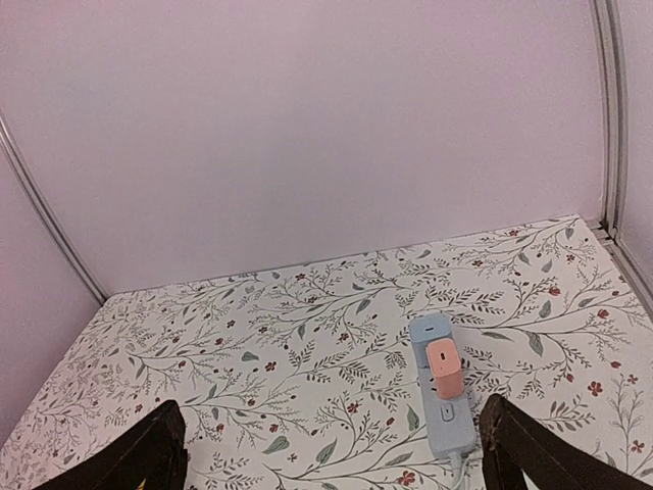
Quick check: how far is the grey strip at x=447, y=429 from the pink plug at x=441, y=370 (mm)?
58 mm

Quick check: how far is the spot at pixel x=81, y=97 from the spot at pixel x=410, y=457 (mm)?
775 mm

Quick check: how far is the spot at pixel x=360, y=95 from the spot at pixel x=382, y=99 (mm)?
30 mm

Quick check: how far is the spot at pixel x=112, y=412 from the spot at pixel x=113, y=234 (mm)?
417 mm

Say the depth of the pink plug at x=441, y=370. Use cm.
28.3 cm

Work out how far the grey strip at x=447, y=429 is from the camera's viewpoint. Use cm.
27.3 cm

